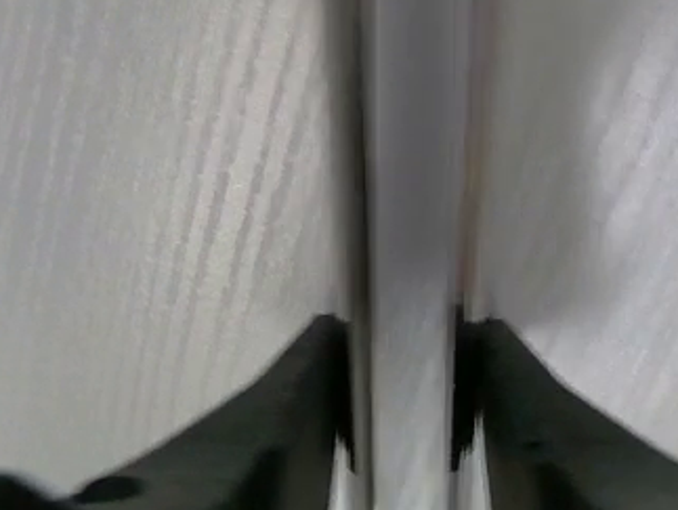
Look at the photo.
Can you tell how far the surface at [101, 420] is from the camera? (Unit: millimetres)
171mm

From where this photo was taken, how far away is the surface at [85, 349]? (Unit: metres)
0.163m

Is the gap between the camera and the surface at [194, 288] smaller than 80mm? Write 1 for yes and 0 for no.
0

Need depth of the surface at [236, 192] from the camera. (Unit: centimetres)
14.2cm

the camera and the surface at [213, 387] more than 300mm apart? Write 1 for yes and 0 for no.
0

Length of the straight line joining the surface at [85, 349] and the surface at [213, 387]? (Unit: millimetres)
25mm

